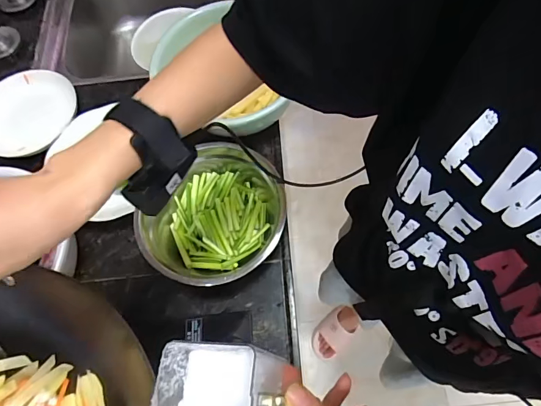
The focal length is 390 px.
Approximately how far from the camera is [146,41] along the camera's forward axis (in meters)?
0.93

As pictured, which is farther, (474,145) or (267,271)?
(267,271)

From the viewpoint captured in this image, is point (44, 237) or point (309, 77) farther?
point (309, 77)

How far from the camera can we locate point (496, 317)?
0.30m

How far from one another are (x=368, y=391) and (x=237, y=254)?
2.777 feet

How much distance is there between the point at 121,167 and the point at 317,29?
179 mm

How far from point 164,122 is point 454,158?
0.21m

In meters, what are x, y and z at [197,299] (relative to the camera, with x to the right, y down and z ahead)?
(-0.105, 0.140, 0.573)

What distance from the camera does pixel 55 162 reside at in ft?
0.90

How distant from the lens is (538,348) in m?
0.27

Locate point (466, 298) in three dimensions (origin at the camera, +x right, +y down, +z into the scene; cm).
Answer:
(17.4, 8.5, 33.2)

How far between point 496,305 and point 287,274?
32.0 cm

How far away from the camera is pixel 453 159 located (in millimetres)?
261

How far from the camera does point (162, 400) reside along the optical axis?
281 mm

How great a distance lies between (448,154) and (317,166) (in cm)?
126.1

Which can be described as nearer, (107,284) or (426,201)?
(426,201)

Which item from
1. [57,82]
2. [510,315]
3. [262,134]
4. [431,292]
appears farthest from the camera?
[57,82]

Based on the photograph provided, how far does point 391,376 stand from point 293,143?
94.3 centimetres

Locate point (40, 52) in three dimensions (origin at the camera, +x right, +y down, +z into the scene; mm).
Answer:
(-467, -306, 825)

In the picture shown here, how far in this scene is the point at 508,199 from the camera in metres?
0.24

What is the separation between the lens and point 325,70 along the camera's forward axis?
1.033ft

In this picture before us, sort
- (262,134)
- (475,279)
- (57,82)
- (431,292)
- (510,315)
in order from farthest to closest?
(57,82) → (262,134) → (431,292) → (475,279) → (510,315)

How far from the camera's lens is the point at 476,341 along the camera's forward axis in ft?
1.30
